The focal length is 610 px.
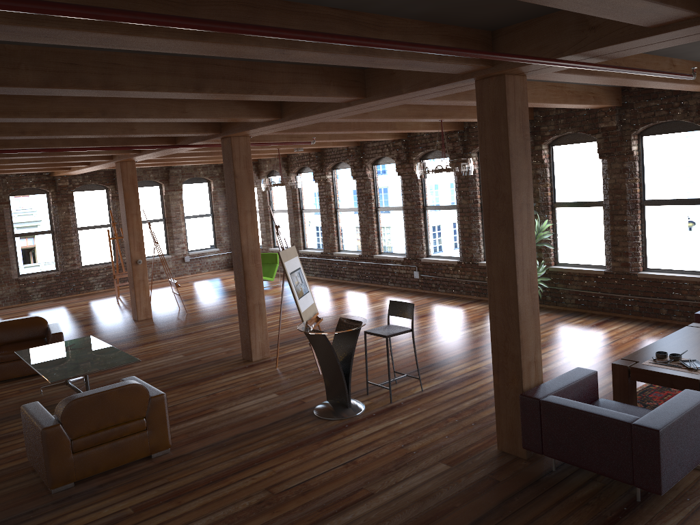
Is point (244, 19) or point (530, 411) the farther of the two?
point (530, 411)

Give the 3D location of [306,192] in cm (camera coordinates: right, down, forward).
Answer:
(-111, -108, 1549)

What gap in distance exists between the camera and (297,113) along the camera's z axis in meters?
6.59

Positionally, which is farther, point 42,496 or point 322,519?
point 42,496

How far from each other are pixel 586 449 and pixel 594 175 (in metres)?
6.04

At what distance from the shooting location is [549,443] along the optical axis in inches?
180

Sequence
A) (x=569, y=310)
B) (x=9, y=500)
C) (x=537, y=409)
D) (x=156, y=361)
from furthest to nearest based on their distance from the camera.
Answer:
1. (x=569, y=310)
2. (x=156, y=361)
3. (x=9, y=500)
4. (x=537, y=409)

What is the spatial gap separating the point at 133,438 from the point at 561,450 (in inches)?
142

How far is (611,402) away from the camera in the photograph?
499cm

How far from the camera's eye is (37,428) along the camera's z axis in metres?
5.00

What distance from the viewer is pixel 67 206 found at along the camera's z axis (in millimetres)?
15419

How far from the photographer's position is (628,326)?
8592 millimetres

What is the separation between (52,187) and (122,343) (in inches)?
275

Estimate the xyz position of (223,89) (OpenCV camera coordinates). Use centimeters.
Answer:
(-100, -114, 476)

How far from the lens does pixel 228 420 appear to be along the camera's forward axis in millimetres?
6283

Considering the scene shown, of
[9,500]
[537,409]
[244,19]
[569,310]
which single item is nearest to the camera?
[244,19]

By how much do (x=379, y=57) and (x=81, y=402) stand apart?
374 cm

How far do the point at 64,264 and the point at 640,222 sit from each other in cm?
1328

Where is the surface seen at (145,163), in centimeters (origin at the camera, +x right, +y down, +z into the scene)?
(-497, -172, 1475)

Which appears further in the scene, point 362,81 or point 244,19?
point 362,81

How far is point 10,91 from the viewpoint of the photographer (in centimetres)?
397

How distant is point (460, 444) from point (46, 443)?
345cm

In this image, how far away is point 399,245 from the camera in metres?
13.0
